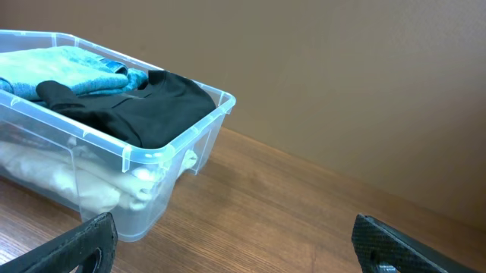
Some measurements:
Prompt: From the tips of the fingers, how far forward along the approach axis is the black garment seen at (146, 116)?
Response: ~0.22 m

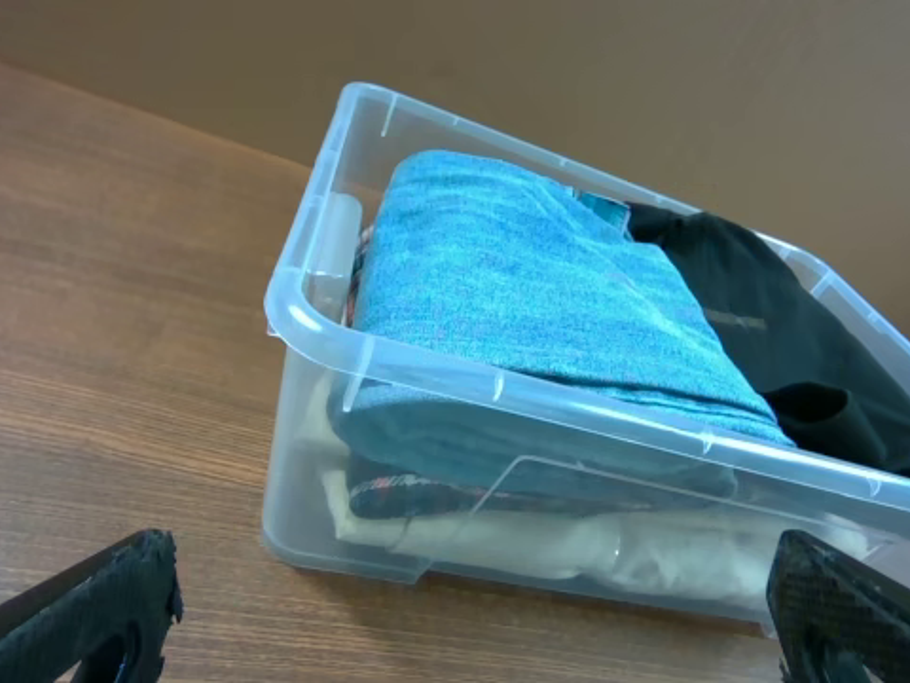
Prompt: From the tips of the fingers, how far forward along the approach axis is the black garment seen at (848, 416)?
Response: ~0.15 m

